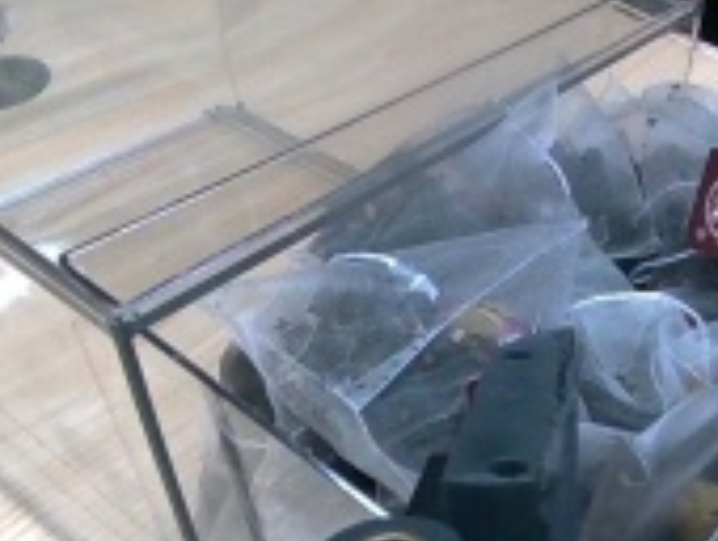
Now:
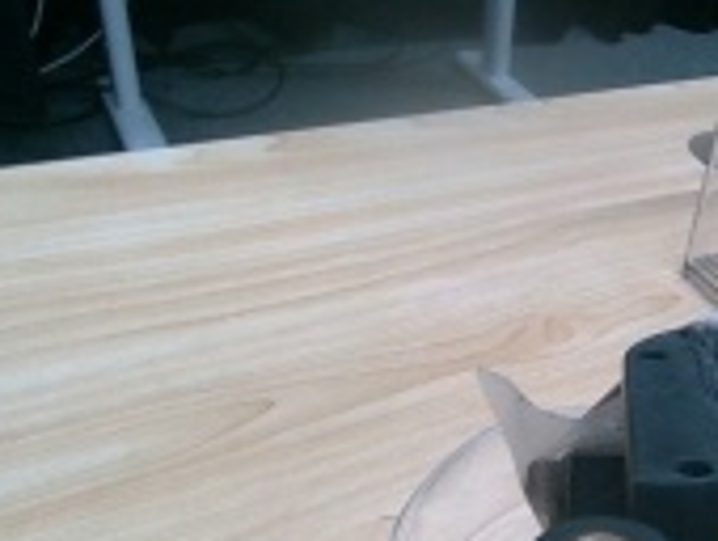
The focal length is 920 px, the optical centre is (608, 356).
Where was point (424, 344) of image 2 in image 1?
out of view
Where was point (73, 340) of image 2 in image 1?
out of view
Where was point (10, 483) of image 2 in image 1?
out of view
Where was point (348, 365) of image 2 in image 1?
out of view
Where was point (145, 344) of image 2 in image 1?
out of view
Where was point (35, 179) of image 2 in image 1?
out of view
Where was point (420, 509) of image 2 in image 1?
out of view
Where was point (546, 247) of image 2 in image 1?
out of view
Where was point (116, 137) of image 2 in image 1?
out of view
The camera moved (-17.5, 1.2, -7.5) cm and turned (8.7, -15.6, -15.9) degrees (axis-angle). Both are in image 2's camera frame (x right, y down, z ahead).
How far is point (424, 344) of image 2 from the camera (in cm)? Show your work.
In image 1: out of view, so can't triangulate
Depth by eye ≈ 32.3 cm
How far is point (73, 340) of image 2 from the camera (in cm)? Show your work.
In image 1: out of view, so can't triangulate
Depth by eye ≈ 29.8 cm
